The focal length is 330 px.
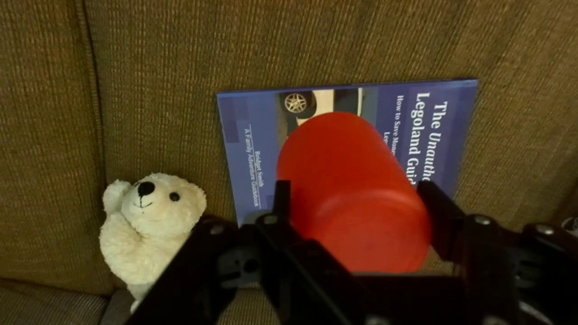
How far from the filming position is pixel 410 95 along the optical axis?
29.4 cm

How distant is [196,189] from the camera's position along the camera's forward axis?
339mm

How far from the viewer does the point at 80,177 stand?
35.0 centimetres

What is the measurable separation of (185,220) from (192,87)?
12.4 cm

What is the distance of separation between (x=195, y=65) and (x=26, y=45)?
0.14m

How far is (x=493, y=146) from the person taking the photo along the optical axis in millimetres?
330

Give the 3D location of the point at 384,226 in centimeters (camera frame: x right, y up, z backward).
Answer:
(4.1, -2.7, -14.6)

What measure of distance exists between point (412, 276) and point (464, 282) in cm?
1.4

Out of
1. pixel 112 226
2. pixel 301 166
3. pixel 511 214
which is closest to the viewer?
pixel 301 166

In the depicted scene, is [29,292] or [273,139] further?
[29,292]

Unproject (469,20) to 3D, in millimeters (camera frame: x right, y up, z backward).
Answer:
(145, 117, -269)

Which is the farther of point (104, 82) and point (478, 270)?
point (104, 82)

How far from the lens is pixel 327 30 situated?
273 millimetres

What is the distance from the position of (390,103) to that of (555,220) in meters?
0.27

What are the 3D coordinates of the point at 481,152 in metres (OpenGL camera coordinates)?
(0.190, 0.011, -0.333)

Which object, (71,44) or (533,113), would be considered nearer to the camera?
(71,44)

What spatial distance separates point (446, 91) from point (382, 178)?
0.19 metres

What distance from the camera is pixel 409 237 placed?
0.15 m

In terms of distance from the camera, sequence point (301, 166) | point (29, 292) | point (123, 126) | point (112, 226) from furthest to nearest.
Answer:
1. point (29, 292)
2. point (123, 126)
3. point (112, 226)
4. point (301, 166)

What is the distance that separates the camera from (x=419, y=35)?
0.27m

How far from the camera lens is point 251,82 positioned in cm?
29.6

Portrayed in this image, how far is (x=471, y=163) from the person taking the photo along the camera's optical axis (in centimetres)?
33.9

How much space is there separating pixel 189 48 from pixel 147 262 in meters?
0.20
